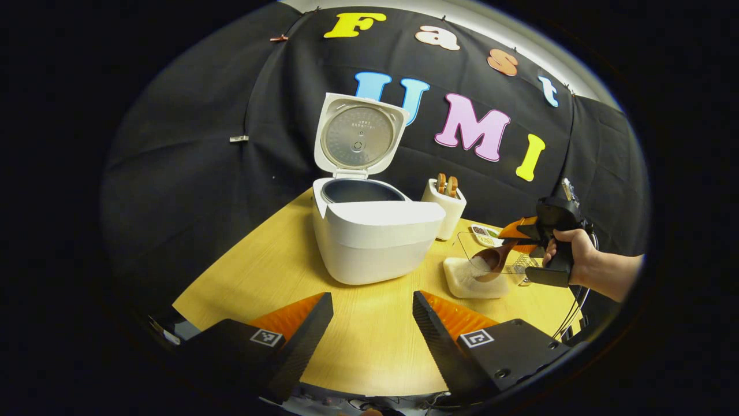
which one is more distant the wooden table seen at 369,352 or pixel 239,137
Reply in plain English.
Seen from the camera, of the wooden table seen at 369,352 and pixel 239,137 the further one is pixel 239,137.

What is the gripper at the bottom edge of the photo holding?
nothing

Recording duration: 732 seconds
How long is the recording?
The recording is 732 seconds long.

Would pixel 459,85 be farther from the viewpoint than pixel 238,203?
No

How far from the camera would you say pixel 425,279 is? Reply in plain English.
The estimated depth of pixel 425,279 from the camera is 40.4cm.

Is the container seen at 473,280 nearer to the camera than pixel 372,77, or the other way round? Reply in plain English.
Measured from the camera, the closer of pixel 372,77 and the container seen at 473,280 is the container seen at 473,280.

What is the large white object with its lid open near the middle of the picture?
It is a rice cooker.

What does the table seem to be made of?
light wood

